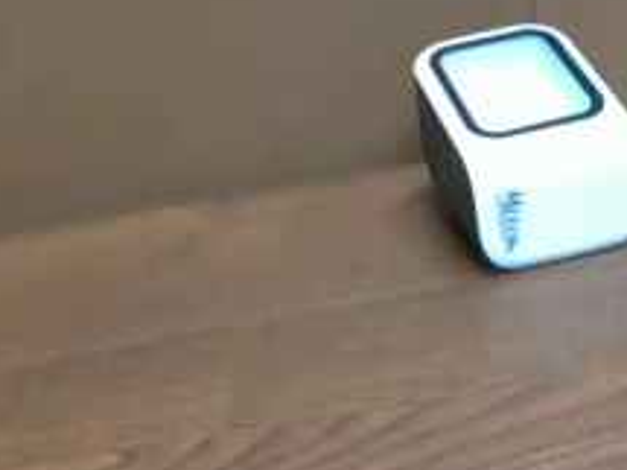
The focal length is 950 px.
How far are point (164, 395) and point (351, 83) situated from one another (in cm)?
26.9

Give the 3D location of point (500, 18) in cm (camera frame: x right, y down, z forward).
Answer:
(11.4, -13.3, 60.5)

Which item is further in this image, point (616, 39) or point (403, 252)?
point (616, 39)

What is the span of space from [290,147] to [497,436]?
12.19 inches

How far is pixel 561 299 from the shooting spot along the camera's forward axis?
457 millimetres

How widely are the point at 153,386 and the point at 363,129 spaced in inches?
10.35

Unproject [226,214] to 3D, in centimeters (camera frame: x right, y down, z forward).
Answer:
(-5.7, -1.2, 60.3)

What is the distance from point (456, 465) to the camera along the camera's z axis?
1.191ft

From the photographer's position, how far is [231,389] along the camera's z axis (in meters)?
0.428

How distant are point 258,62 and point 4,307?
221mm

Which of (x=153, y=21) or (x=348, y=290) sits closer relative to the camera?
(x=348, y=290)

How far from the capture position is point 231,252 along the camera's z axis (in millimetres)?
554

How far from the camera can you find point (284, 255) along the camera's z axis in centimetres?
54.0

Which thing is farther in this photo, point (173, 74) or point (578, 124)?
point (173, 74)

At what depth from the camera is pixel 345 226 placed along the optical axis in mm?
563

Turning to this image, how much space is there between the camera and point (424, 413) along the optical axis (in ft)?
1.297

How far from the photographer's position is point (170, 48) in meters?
0.606

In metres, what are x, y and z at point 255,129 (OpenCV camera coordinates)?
(-0.040, -0.069, 0.632)

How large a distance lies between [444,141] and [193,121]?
0.197m

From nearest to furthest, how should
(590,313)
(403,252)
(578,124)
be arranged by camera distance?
(590,313) < (578,124) < (403,252)

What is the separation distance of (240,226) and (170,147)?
3.51 inches

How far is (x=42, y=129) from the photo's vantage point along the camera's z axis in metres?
0.628

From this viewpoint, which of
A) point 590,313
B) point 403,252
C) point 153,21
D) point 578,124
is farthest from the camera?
point 153,21
